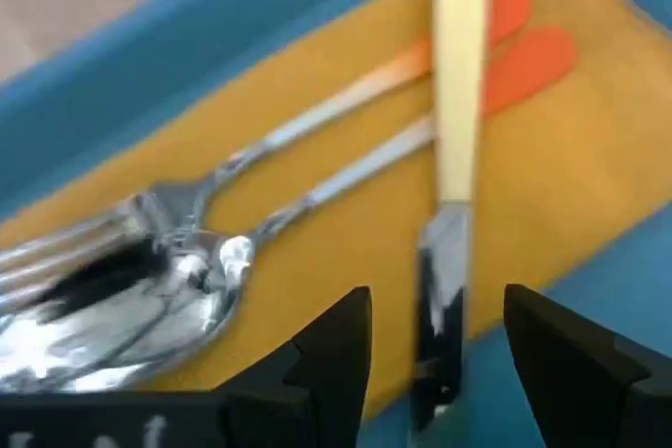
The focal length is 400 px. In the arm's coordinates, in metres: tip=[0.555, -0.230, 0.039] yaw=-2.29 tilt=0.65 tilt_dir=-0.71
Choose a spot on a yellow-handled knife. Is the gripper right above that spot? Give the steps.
Yellow-handled knife: at (457, 125)
Where the gripper would land: (432, 302)
Error right in the image ≈ 0.009 m
Error up in the image ≈ 0.055 m
Image right, in the arm's axes = (cos(yaw), sin(yaw)) = (cos(-2.29), sin(-2.29)) = (-0.659, -0.752)
Image up, in the arm's axes = (-sin(yaw), cos(yaw)) = (0.752, -0.659)
Move = error right × image right + error up × image up = 0.009 × (-0.659, -0.752) + 0.055 × (0.752, -0.659) = (0.035, -0.043) m
Goal = tip + move = (0.555, -0.230) + (0.035, -0.043) = (0.590, -0.273) m
Length of the move = √(0.035² + (-0.043)²) = 0.055 m
Lined up (within 0.02 m)? 0.055 ≥ 0.02, so no
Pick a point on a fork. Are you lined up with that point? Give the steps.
Fork: at (71, 249)
Where the gripper would land: (432, 302)
Error right in the image ≈ -0.112 m
Error up in the image ≈ 0.017 m
Image right, in the arm's axes = (cos(yaw), sin(yaw)) = (cos(-2.29), sin(-2.29)) = (-0.659, -0.752)
Image up, in the arm's axes = (-sin(yaw), cos(yaw)) = (0.752, -0.659)
Move = error right × image right + error up × image up = -0.112 × (-0.659, -0.752) + 0.017 × (0.752, -0.659) = (0.087, 0.073) m
Goal = tip + move = (0.555, -0.230) + (0.087, 0.073) = (0.642, -0.157) m
Length of the move = √(0.087² + 0.073²) = 0.114 m
Lined up (within 0.02 m)? 0.114 ≥ 0.02, so no
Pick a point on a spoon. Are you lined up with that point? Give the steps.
Spoon: at (209, 274)
Where the gripper would land: (432, 302)
Error right in the image ≈ -0.068 m
Error up in the image ≈ 0.009 m
Image right, in the arm's axes = (cos(yaw), sin(yaw)) = (cos(-2.29), sin(-2.29)) = (-0.659, -0.752)
Image up, in the arm's axes = (-sin(yaw), cos(yaw)) = (0.752, -0.659)
Move = error right × image right + error up × image up = -0.068 × (-0.659, -0.752) + 0.009 × (0.752, -0.659) = (0.052, 0.045) m
Goal = tip + move = (0.555, -0.230) + (0.052, 0.045) = (0.607, -0.185) m
Length of the move = √(0.052² + 0.045²) = 0.069 m
Lined up (within 0.02 m)? 0.069 ≥ 0.02, so no
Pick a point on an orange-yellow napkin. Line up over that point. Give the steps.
Orange-yellow napkin: at (594, 137)
Where the gripper would land: (432, 302)
Error right in the image ≈ 0.056 m
Error up in the image ≈ 0.054 m
Image right, in the arm's axes = (cos(yaw), sin(yaw)) = (cos(-2.29), sin(-2.29)) = (-0.659, -0.752)
Image up, in the arm's axes = (-sin(yaw), cos(yaw)) = (0.752, -0.659)
Move = error right × image right + error up × image up = 0.056 × (-0.659, -0.752) + 0.054 × (0.752, -0.659) = (0.004, -0.078) m
Goal = tip + move = (0.555, -0.230) + (0.004, -0.078) = (0.559, -0.308) m
Length of the move = √(0.004² + (-0.078)²) = 0.078 m
Already lined up (within 0.02 m)? 0.078 ≥ 0.02, so no
